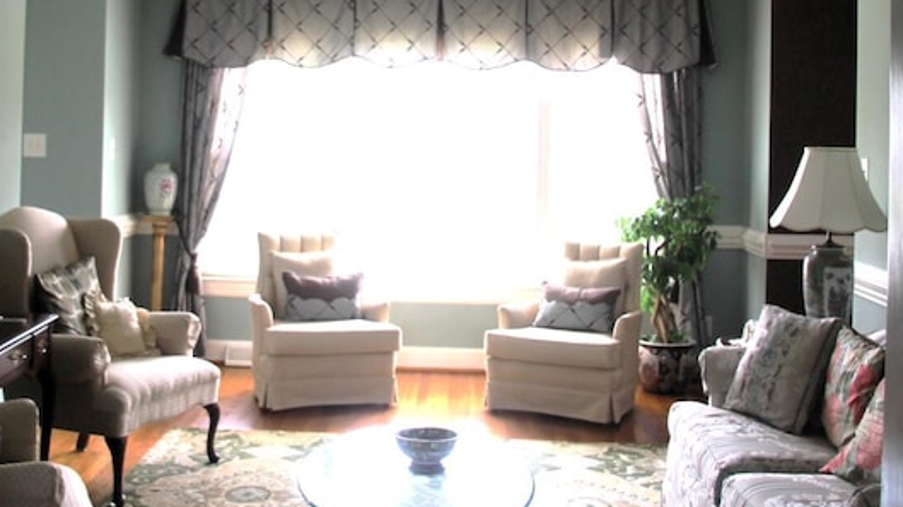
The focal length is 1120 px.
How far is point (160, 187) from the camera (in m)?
7.180
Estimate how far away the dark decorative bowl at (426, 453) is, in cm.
379.7
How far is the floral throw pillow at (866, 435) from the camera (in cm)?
341.8
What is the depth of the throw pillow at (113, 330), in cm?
518.8
